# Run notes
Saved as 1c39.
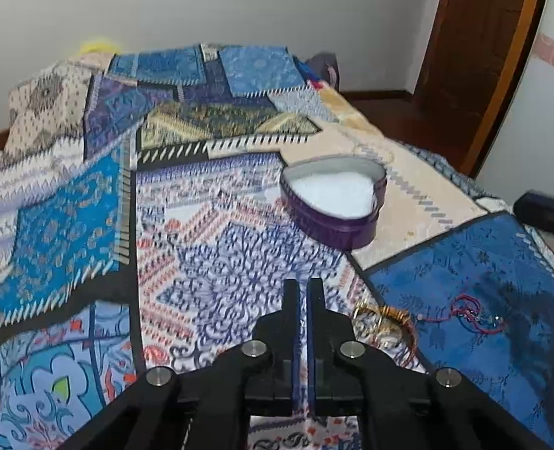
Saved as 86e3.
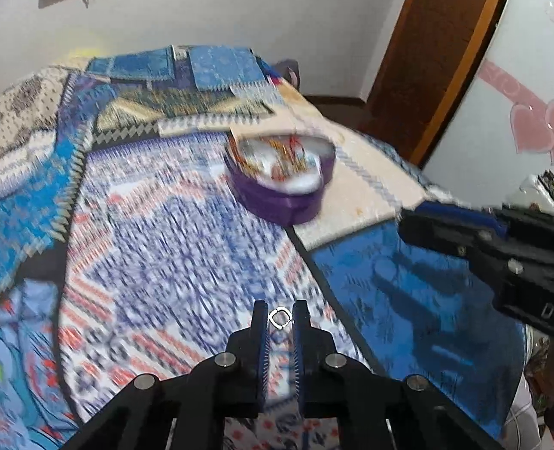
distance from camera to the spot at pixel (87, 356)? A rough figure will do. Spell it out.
ten centimetres
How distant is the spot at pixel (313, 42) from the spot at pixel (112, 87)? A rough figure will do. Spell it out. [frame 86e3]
one hundred fifty-two centimetres
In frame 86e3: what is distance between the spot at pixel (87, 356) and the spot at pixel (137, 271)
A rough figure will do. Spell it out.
seven centimetres
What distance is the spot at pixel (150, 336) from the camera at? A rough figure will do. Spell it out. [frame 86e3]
twelve centimetres
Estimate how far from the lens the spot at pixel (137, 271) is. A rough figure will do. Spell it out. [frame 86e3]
sixteen centimetres
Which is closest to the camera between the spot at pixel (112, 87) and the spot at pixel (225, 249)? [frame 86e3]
the spot at pixel (225, 249)
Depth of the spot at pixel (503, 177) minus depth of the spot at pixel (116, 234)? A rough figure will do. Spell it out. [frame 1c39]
seventy-nine centimetres
